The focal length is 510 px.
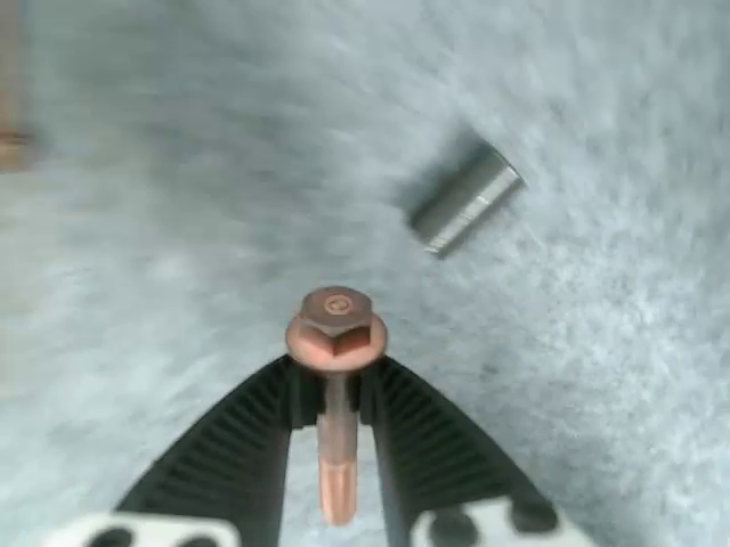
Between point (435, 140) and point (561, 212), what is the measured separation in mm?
48

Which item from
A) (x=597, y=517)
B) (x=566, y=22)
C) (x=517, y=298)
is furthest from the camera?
(x=597, y=517)

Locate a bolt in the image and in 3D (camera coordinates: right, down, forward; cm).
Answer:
(337,337), at (-0.6, 1.4, 11.5)

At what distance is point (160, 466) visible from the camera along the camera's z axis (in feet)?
0.289

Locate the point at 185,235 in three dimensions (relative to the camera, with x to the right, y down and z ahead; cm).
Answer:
(-6.2, -1.4, 18.0)

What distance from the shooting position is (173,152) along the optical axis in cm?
17.0

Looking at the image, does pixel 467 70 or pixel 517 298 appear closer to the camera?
pixel 467 70

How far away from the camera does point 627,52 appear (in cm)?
15.1

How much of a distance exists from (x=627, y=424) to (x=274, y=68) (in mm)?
177

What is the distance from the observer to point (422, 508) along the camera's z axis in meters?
0.081

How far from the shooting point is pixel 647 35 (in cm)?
14.9

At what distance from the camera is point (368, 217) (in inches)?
6.86

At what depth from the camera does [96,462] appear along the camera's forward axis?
0.218m

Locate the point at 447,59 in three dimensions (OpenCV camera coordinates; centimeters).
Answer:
(2.5, -6.4, 15.5)

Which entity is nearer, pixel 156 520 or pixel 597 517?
pixel 156 520

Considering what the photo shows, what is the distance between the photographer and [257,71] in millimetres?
159

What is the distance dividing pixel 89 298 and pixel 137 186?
49 mm

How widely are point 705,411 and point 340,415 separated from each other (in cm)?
14.7
